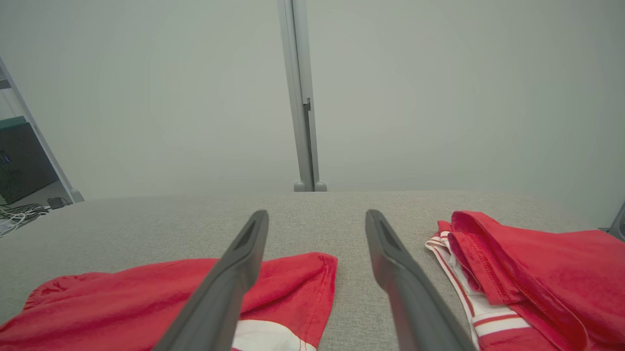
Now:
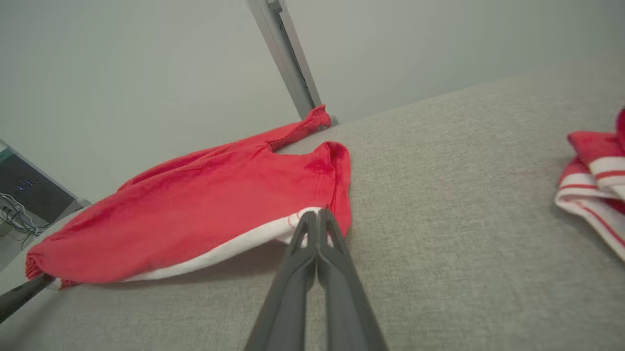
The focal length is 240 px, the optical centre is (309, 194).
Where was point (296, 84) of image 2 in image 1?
[304, 156]
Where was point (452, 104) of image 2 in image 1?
[399, 198]
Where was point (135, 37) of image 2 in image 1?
[200, 89]
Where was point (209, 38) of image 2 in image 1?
[254, 108]
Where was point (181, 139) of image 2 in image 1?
[197, 167]
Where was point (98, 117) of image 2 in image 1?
[135, 129]
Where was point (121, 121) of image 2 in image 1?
[154, 139]
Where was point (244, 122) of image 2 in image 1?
[255, 169]
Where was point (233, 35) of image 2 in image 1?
[271, 112]
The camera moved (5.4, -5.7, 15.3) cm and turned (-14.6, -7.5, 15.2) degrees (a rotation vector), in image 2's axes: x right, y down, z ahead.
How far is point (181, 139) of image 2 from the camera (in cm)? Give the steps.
In image 1: (197, 167)
Lens distortion: small
With the camera's turn undone = (197, 167) rotated by (14.6, 7.5, -15.2) degrees = (218, 133)
Disparity in x = 218 - 181 = 37 px
Pixels from centre = 218 - 309 = -91 px
Depth = (focal length · move right - pixels from centre · move ahead) / disparity = (240 · 5.4 - (-91) · 15.3) / 37 = (1296 - (-1392.3)) / 37 = 2688.3 / 37 = 72.7 cm
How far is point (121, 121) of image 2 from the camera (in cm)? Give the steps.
In image 1: (154, 139)
Lens distortion: small
With the camera's turn undone = (154, 139) rotated by (14.6, 7.5, -15.2) degrees = (170, 117)
Disparity in x = 170 - 121 = 49 px
Pixels from centre = 170 - 309 = -139 px
Depth = (focal length · move right - pixels from centre · move ahead) / disparity = (240 · 5.4 - (-139) · 15.3) / 49 = (1296 - (-2126.7)) / 49 = 3422.7 / 49 = 69.9 cm
